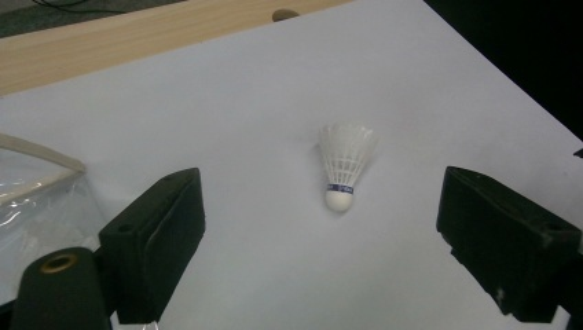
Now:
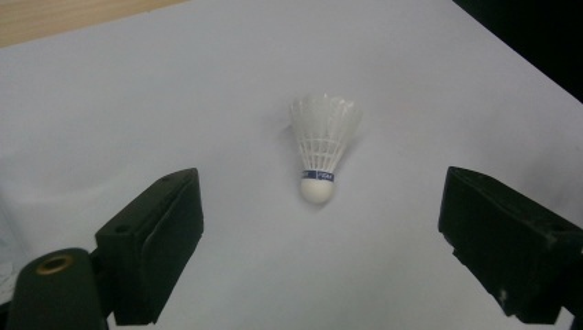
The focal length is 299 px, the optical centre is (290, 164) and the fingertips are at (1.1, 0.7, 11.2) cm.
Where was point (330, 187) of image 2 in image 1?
[350, 198]
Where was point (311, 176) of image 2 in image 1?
[334, 189]
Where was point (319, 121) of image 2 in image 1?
[344, 145]
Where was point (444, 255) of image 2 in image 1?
[444, 257]
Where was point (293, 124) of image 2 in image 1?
[321, 145]
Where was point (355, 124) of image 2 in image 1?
[373, 147]
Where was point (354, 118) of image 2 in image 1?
[372, 143]
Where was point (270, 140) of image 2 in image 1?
[299, 156]
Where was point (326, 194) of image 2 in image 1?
[346, 204]
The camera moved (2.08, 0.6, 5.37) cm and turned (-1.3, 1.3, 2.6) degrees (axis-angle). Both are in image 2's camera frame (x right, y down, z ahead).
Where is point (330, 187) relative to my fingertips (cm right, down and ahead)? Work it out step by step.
Same point in image 1: (350, 198)
Lens distortion: small
With the camera's turn undone = (350, 198) rotated by (1.3, -1.3, -2.6) degrees = (344, 188)
Parallax in x = 344 − 330 = 14 px
Pixels from centre = 344 − 290 = 54 px
Depth = (focal length × move right − pixels from centre × move ahead) / parallax = (299 × 2.08 − 54 × 5.37) / 14 = (621.92 − 289.98) / 14 = 331.94 / 14 = 23.7 cm
Right of the camera = (x − centre x) × depth / focal length = (330 − 290) × 23.7 / 299 = 3.2 cm
Down from the camera = (y − centre y) × depth / focal length = (187 − 164) × 23.7 / 299 = 1.8 cm
From the fingertips = (right, down, depth) − fingertips = (3.2, 1.8, 23.7) − (1.1, 0.7, 11.2) = (2.1, 1.1, 12.5) cm
Would the fingertips close on that exact spot? no
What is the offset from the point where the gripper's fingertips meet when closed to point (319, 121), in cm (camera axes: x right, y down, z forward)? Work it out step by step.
Same point in image 1: (344, 145)
Lens distortion: small
With the camera's turn undone = (344, 145) rotated by (1.3, -1.3, -2.6) degrees = (336, 136)
Parallax in x = 336 − 319 = 17 px
Pixels from centre = 336 − 290 = 46 px
Depth = (focal length × move right − pixels from centre × move ahead) / parallax = (299 × 2.08 − 46 × 5.37) / 17 = (621.92 − 247.02) / 17 = 374.9 / 17 = 22.1 cm
Right of the camera = (x − centre x) × depth / focal length = (319 − 290) × 22.1 / 299 = 2.1 cm
Down from the camera = (y − centre y) × depth / focal length = (121 − 164) × 22.1 / 299 = -3.2 cm
From the fingertips = (right, down, depth) − fingertips = (2.1, -3.2, 22.1) − (1.1, 0.7, 11.2) = (1.0, -3.9, 10.9) cm
Would the fingertips close on that exact spot? no
